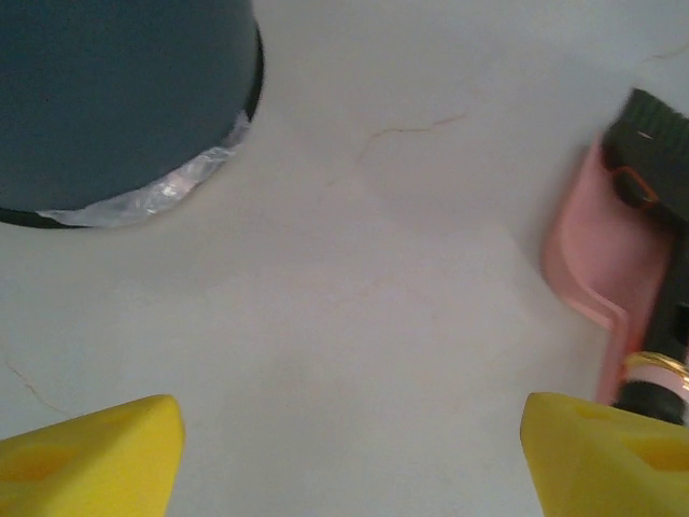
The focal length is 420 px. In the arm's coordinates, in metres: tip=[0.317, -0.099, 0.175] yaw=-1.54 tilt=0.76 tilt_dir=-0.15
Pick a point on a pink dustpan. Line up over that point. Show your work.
Pink dustpan: pixel (606, 255)
Spot straight below the gripper: (306, 398)
Offset right in the picture ~ 0.206 m
Offset up in the picture ~ 0.091 m
Picture right, in the arm's axes = (cos(yaw), sin(yaw)) = (cos(-1.54), sin(-1.54)) = (0.031, -1.000)
Picture up, in the arm's axes = (-sin(yaw), cos(yaw)) = (1.000, 0.031)
Move = offset right * picture right + offset up * picture up = 0.206 * (0.031, -1.000) + 0.091 * (1.000, 0.031) = (0.097, -0.203) m
Goal = tip + move = (0.317, -0.099) + (0.097, -0.203) = (0.414, -0.302) m
Length of the move = sqrt(0.097**2 + (-0.203)**2) = 0.225 m
Lined up before moving (within 0.02 m)? 0.225 >= 0.02, so no
